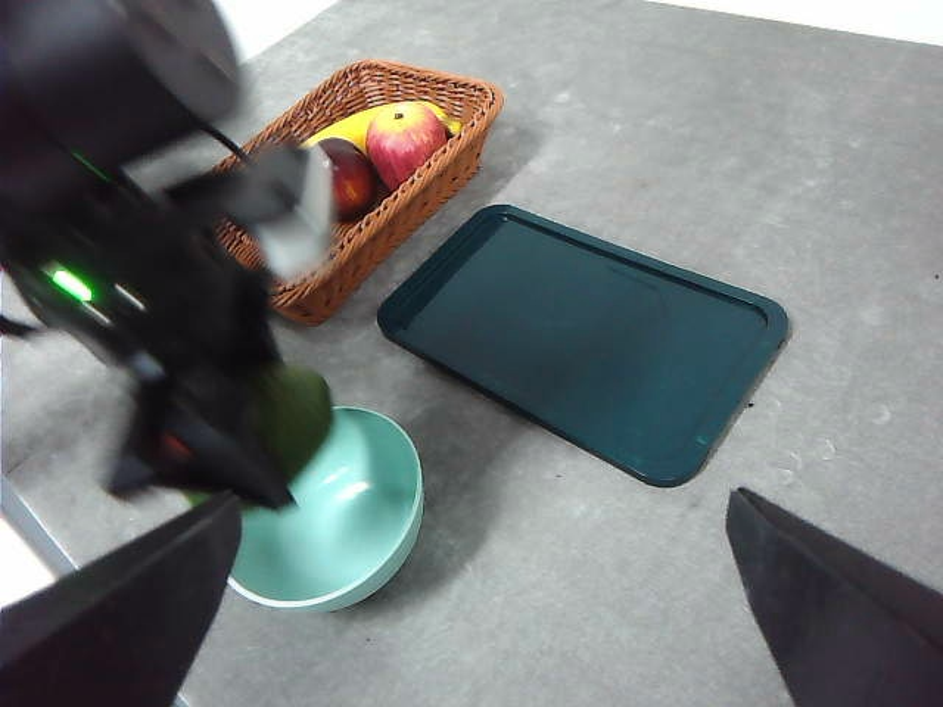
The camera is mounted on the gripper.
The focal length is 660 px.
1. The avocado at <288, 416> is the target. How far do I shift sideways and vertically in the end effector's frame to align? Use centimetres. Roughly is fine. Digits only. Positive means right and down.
-9, +7
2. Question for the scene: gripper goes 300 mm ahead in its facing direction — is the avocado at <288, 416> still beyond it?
No.
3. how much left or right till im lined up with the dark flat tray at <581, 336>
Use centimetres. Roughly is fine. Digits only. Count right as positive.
+7
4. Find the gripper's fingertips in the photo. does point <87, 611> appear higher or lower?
Lower.
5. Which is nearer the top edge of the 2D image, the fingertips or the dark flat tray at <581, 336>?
The dark flat tray at <581, 336>.
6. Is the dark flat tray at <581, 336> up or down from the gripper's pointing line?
down
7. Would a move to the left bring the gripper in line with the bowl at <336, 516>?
Yes.
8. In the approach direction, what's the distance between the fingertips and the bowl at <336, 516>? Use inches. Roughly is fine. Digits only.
10
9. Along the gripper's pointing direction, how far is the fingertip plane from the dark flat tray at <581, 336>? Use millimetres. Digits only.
338
